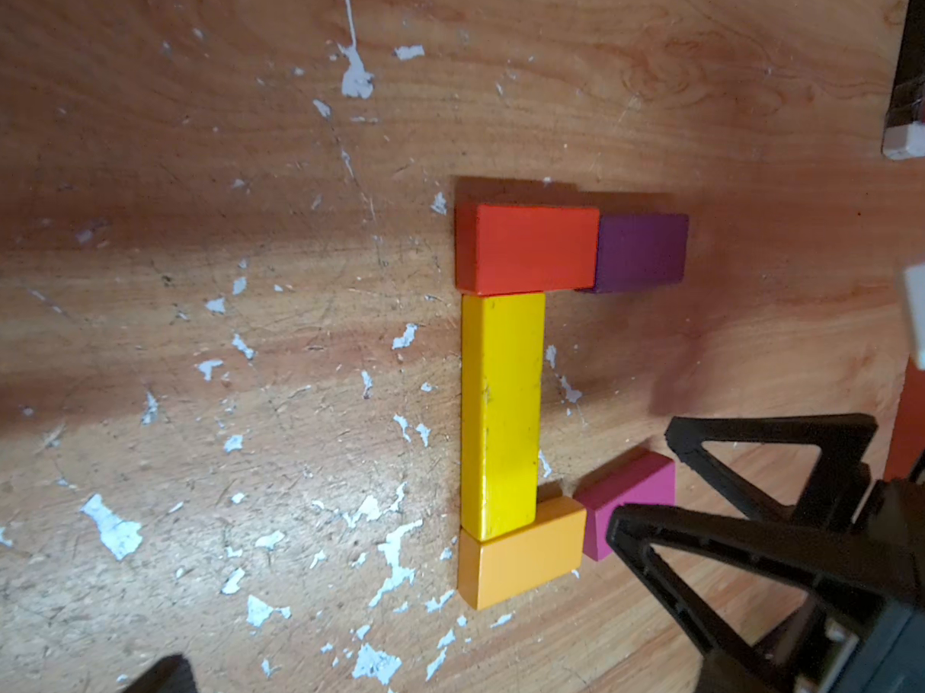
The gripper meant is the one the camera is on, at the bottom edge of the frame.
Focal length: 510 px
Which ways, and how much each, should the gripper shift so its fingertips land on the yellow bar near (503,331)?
right 0.9 in / up 0.9 in / forward 4.5 in

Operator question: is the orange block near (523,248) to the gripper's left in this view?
nope

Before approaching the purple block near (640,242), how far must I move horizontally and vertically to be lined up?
right 3.3 in / up 1.7 in

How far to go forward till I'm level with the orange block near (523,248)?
approx. 4.8 in

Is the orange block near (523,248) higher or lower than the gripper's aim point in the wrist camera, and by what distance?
up 1.9 in

